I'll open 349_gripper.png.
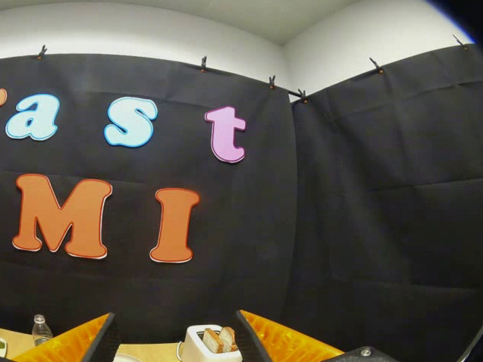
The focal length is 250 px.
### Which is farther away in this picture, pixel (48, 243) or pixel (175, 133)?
pixel (175, 133)

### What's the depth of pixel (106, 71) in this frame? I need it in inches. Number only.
31.9

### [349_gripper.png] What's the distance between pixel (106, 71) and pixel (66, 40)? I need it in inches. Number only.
15.9

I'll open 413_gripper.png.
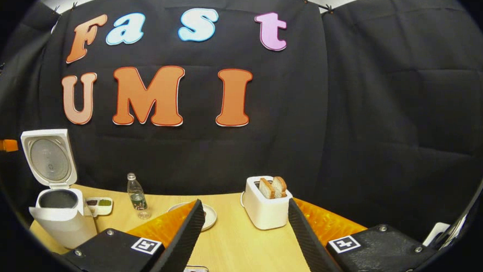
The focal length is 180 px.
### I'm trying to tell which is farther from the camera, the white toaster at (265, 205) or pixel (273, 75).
pixel (273, 75)

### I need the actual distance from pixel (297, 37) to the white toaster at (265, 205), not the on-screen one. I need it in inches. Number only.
36.9

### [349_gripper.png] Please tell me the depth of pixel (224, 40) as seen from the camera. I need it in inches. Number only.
53.5

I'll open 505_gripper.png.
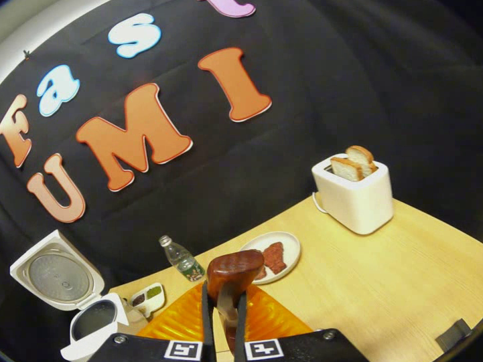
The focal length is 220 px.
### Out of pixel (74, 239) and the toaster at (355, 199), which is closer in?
toaster at (355, 199)

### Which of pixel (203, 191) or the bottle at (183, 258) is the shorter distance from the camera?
bottle at (183, 258)

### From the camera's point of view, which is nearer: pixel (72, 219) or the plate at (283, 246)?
plate at (283, 246)

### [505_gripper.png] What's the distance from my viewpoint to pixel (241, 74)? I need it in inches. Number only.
25.7

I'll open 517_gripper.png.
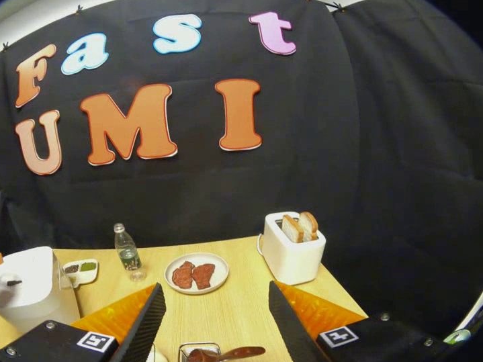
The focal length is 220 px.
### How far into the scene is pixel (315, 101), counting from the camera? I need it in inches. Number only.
31.0

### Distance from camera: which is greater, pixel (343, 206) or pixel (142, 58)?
pixel (343, 206)

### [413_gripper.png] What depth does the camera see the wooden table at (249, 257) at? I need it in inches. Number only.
16.0

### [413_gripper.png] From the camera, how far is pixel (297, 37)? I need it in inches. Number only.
31.6

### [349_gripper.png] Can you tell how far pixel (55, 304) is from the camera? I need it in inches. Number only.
22.6

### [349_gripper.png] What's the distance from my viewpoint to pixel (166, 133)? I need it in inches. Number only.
34.5

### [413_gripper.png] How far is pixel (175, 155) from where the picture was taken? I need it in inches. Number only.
31.6

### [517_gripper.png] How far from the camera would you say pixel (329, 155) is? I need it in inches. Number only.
34.0

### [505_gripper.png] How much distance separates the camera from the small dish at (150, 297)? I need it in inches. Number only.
23.4

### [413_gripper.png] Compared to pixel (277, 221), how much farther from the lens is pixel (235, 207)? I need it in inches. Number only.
6.7

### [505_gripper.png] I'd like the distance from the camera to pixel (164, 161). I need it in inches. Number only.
27.4

